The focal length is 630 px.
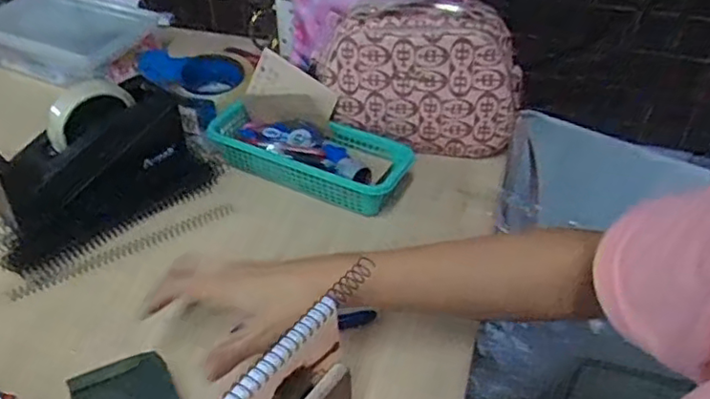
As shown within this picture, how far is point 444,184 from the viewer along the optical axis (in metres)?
0.712

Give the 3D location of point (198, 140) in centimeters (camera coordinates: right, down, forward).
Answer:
(-18.9, -7.1, 74.9)

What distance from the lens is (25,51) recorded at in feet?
2.826

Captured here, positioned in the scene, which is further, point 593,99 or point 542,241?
point 593,99

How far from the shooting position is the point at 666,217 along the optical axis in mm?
362

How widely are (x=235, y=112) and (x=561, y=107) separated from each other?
1.894 ft

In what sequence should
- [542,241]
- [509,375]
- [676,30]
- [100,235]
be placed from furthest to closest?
[676,30]
[509,375]
[100,235]
[542,241]

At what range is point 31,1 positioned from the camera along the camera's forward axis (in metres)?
0.986

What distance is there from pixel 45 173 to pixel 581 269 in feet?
1.650

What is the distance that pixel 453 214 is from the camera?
69.1cm

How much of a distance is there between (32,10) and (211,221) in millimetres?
578

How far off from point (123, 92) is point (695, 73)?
0.793 m

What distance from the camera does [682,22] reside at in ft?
3.032

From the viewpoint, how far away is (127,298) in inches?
22.38

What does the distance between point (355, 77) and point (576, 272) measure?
13.61 inches

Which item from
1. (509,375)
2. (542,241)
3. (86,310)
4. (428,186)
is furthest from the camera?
(509,375)

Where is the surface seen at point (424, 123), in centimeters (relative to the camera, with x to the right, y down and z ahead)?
(7.9, -8.7, 73.3)

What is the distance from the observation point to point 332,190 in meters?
0.669

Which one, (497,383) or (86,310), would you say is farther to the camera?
(497,383)

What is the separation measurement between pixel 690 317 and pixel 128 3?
94.1 centimetres

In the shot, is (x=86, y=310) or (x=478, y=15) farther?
(x=478, y=15)

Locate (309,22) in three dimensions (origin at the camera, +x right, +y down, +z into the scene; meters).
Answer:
(-0.060, -0.229, 0.818)

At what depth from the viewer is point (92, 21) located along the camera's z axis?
3.222 feet
